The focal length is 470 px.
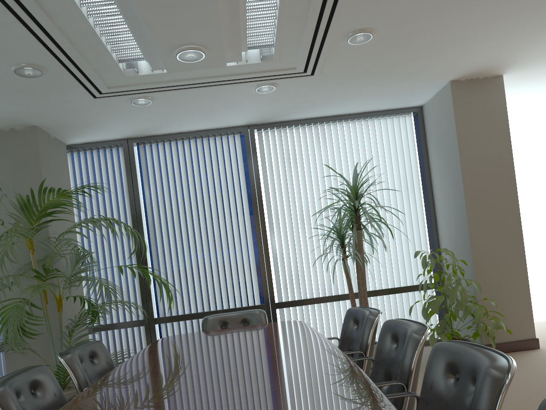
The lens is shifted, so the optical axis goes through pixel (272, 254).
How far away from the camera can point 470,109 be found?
17.0 feet

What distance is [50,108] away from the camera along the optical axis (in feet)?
14.9

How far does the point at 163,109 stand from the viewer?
16.3ft

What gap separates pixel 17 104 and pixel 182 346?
9.07ft

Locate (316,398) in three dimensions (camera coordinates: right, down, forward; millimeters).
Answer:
(178, 587, 1926)

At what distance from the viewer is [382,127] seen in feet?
20.1

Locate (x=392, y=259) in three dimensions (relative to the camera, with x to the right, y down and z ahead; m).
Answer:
(1.56, 0.05, 6.11)

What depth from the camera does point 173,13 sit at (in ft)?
9.16

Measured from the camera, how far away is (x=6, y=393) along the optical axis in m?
2.46

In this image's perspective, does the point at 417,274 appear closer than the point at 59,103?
No

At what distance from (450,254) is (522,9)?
2.26 meters

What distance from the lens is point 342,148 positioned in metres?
6.09

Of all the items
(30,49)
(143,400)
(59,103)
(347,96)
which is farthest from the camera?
(347,96)

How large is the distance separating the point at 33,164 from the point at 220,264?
2.38m

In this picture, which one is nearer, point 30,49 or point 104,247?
point 30,49

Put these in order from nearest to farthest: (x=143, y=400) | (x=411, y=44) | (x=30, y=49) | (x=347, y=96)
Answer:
(x=143, y=400) < (x=30, y=49) < (x=411, y=44) < (x=347, y=96)

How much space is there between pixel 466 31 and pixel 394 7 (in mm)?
947

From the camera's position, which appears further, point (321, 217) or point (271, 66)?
point (321, 217)

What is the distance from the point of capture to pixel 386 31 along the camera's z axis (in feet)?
12.4

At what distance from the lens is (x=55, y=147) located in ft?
17.8

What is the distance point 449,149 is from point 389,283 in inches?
71.2

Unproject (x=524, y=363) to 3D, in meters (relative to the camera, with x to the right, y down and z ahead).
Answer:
(2.51, 1.08, 4.69)

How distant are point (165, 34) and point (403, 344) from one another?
245 cm
